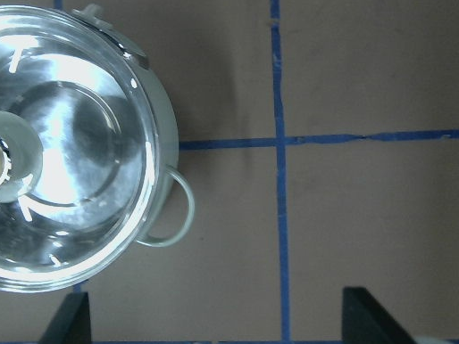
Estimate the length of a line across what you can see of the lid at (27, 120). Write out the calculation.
True span: about 24.4 cm
Edges: (27, 7), (27, 290)
Span in the image = 290 - 7 = 283 px
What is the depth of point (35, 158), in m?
0.32
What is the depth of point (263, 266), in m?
0.47
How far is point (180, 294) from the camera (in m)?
0.49
